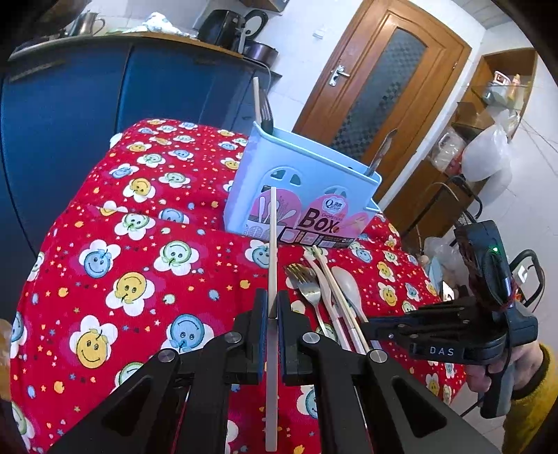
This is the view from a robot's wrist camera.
Prompt: I need to know if the red smiley-patterned cloth at pixel <122, 262> is closer than 7.2 cm to the camera. True or false?
Response: false

Prompt: Find the distance between point <182, 368> and the camera. Use centimeters. A rough figure will do. Digits only.
Response: 6

Prompt: Need depth of the wooden door at pixel <380, 87> from the camera. Use centimeters. A rough figure will do. Digits only.
Response: 108

Prompt: What's the front-to-back distance from the single chopstick at pixel <273, 251> to the metal utensil at pixel <382, 150>, relative to the camera (centimeters)? A rough figure will do. Digits only.
Response: 12

Prompt: Please compare point <113, 185> and point <283, 316> and say which is nearer to the camera.
Response: point <283, 316>

Prompt: How far away does point <284, 210> sit from the point where this was shot (centimeters)? A rough figure will do. Digits only.
Response: 22

Prompt: Depth estimate for the dark fork at pixel <267, 110>, please. Use centimeters. A rough figure will do. Digits only.
Response: 19

Prompt: Tell which is farther away: point <207, 156> or point <310, 357>.
Response: point <207, 156>

